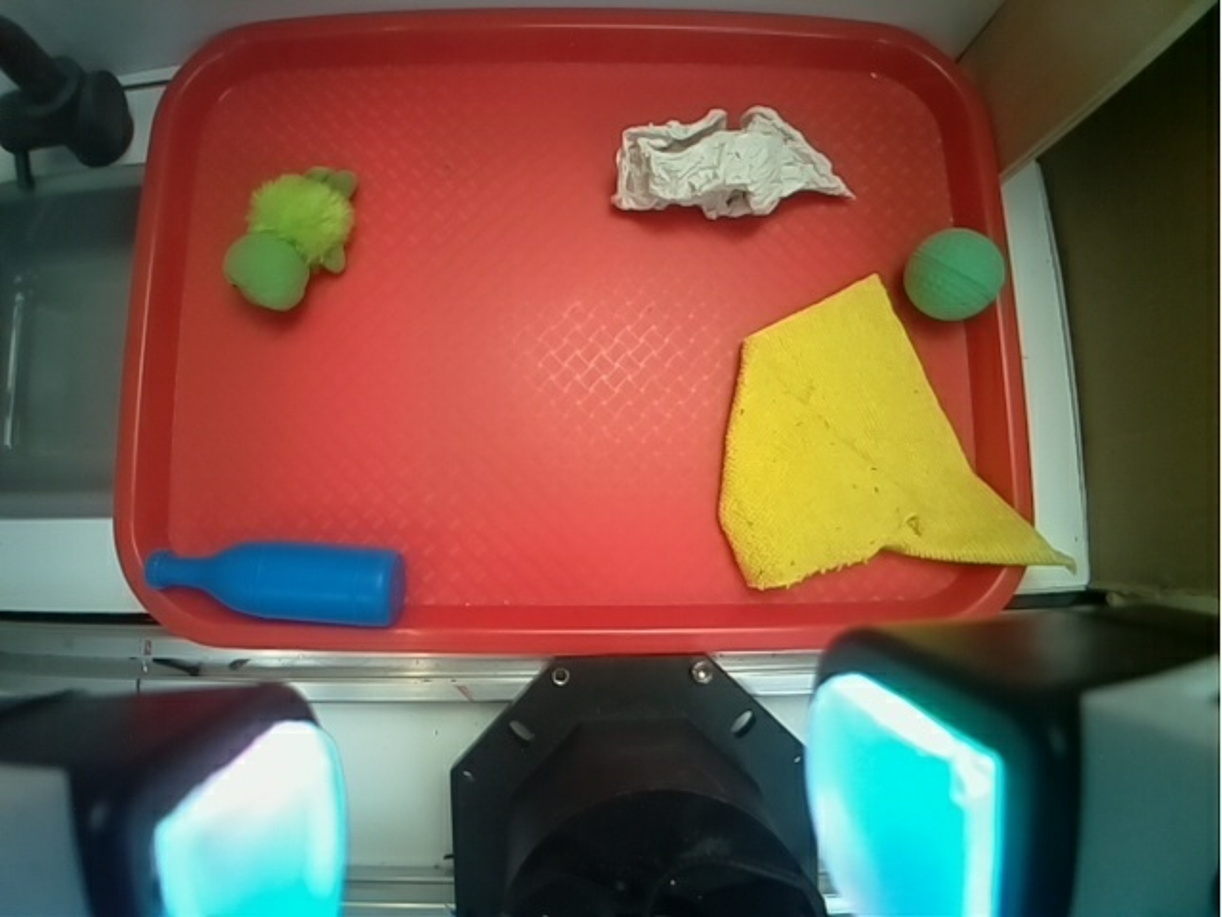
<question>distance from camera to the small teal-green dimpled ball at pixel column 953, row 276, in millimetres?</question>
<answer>275 mm.</answer>
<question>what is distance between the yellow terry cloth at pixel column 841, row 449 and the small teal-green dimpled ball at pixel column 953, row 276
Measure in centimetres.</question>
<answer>9.3 cm.</answer>
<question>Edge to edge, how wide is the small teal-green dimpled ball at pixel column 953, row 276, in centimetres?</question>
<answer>4.4 cm.</answer>
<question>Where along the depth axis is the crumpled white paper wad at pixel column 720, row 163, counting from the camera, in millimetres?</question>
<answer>294 mm.</answer>
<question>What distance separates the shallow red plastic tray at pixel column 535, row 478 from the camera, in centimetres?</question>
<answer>29.3 cm.</answer>
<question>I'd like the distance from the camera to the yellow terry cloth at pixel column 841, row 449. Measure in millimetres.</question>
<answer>291 mm.</answer>
